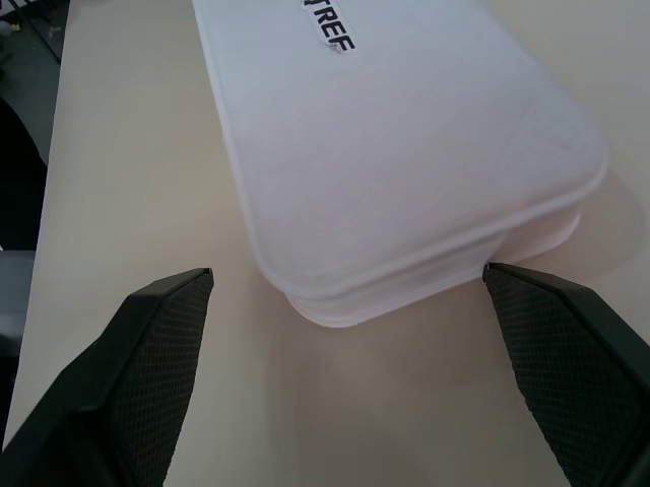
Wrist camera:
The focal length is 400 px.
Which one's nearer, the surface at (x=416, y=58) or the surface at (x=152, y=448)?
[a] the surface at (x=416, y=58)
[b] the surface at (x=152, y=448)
b
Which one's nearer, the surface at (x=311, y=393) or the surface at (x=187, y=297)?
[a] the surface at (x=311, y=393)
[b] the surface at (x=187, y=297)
b
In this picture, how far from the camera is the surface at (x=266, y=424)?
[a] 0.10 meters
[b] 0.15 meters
a
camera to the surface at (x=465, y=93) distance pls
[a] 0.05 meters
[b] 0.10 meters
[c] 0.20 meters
b
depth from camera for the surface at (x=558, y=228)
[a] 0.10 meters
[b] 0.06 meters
a
